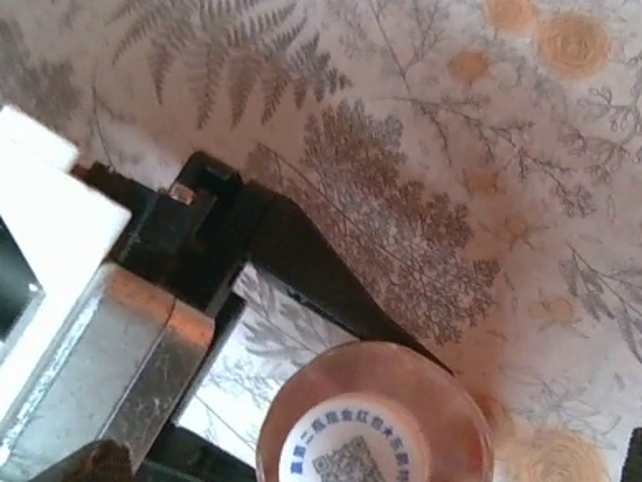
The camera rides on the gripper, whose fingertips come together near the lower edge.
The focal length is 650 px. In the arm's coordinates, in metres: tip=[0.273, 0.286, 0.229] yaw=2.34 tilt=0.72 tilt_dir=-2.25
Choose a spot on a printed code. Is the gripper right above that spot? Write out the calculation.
Printed code: at (354, 467)
Going straight down, the gripper lands at: (399, 451)
Error right in the picture ~ -0.008 m
Error up in the picture ~ -0.003 m
Picture right, in the arm's axes = (cos(yaw), sin(yaw)) = (cos(2.34), sin(2.34)) = (-0.696, 0.718)
Picture up, in the arm's axes = (-sin(yaw), cos(yaw)) = (-0.718, -0.696)
Move = error right * picture right + error up * picture up = -0.008 * (-0.696, 0.718) + (-0.003) * (-0.718, -0.696) = (0.008, -0.004) m
New position = tip + move = (0.273, 0.286) + (0.008, -0.004) = (0.281, 0.282) m
Length of the move = sqrt(0.008**2 + (-0.004)**2) = 0.009 m
Lined up (within 0.02 m)? 0.009 < 0.02, so yes
